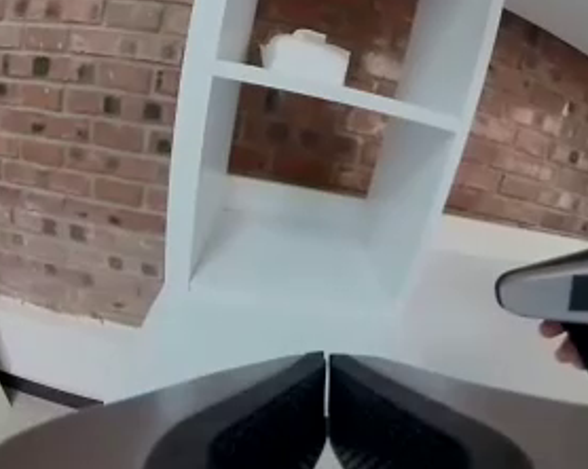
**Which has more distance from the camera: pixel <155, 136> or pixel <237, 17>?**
Given pixel <237, 17> and pixel <155, 136>, the farther one from the lens is pixel <155, 136>.

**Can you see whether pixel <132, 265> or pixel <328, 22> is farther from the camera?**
Of pixel <132, 265> and pixel <328, 22>, the one with the larger depth is pixel <132, 265>.

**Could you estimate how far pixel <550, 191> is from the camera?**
The scene depth at pixel <550, 191> is 27.4 in.

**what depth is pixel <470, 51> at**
Pixel <470, 51> appears at a camera distance of 11.0 in.

